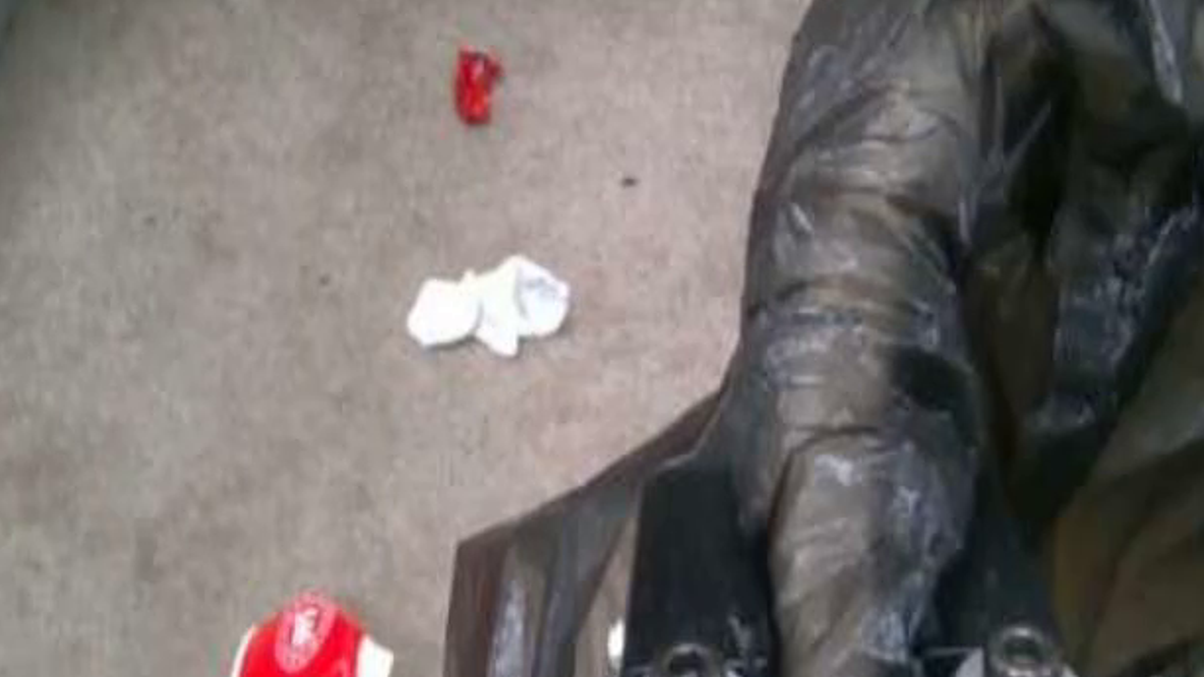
true length of the tissue wad (m): 0.117
camera range to the tissue wad (m): 0.706
